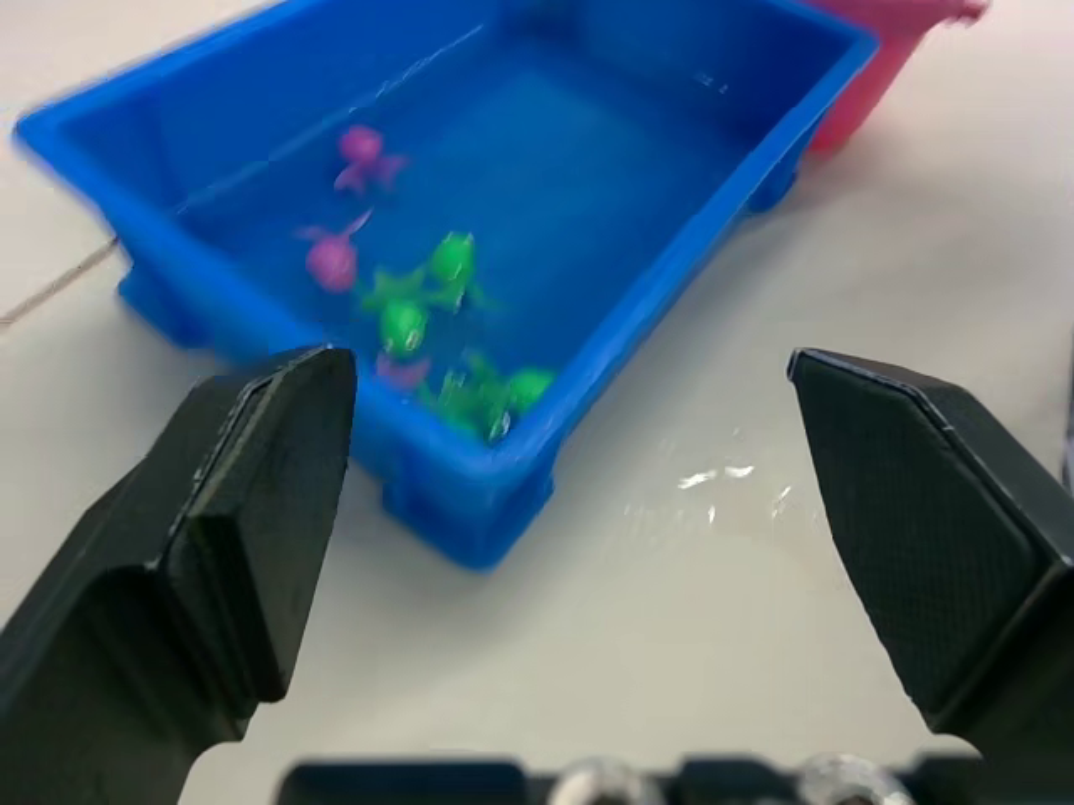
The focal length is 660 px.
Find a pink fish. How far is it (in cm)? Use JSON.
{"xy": [359, 143], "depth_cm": 29.6}
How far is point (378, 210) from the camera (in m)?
0.285
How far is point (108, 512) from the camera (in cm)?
5.8
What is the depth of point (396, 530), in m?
0.229
